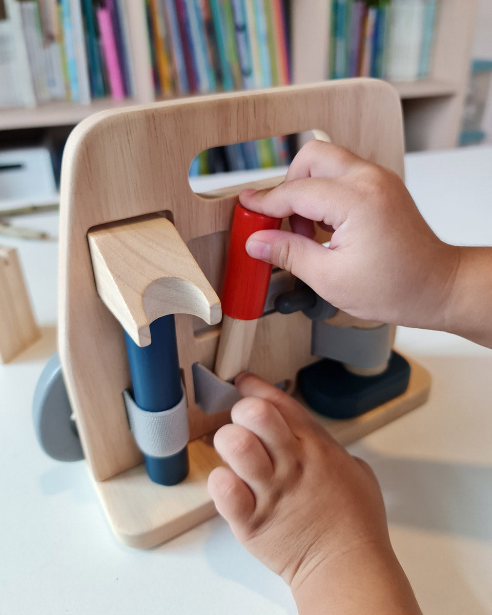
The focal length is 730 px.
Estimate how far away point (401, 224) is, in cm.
35.5
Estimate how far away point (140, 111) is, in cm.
33.3
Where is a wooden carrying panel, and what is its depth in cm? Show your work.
Position in the image: (160, 183)
Endpoints: (71, 405), (286, 88)
Size in the image = √((286 − 71)² + (405 − 88)²) = 383 px
True size ≈ 19.4 cm
Distance = focal length × true size / size in the image = 730 × 19.4 / 383 = 37.0 cm
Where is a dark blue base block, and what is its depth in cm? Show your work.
Position in the image: (350, 387)
Endpoints: (301, 392), (408, 380)
Size in the image = √((408 − 301)² + (392 − 380)²) = 108 px
True size ≈ 6.7 cm
Distance = focal length × true size / size in the image = 730 × 6.7 / 108 = 45.3 cm
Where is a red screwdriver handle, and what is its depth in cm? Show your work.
Position in the image: (246, 268)
Endpoints: (242, 320), (251, 211)
Size in the image = √((251 − 242)² + (320 − 211)²) = 109 px
True size ≈ 5.6 cm
Distance = focal length × true size / size in the image = 730 × 5.6 / 109 = 37.5 cm
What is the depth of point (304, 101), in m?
0.378
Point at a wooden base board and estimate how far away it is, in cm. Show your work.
Position in the image: (192, 500)
Endpoints: (108, 519), (428, 389)
Size in the image = √((428 − 108)² + (519 − 389)²) = 345 px
True size ≈ 19.1 cm
Distance = focal length × true size / size in the image = 730 × 19.1 / 345 = 40.4 cm
